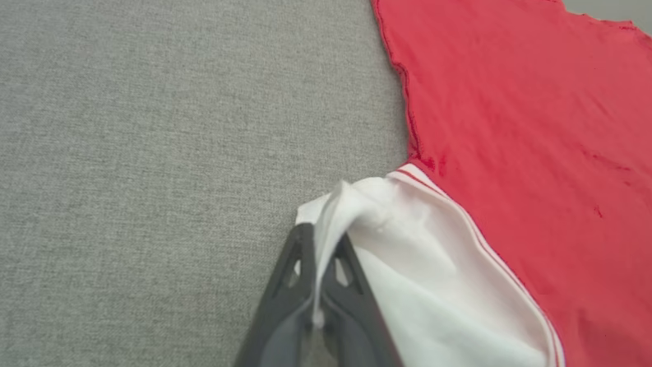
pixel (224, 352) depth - 5.7 inches
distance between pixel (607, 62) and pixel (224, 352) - 15.8 inches
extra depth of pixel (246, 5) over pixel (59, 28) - 2.2 inches
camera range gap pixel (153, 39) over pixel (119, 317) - 3.3 inches
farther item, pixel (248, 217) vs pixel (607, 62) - Pixel (607, 62)
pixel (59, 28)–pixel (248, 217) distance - 6.0 inches
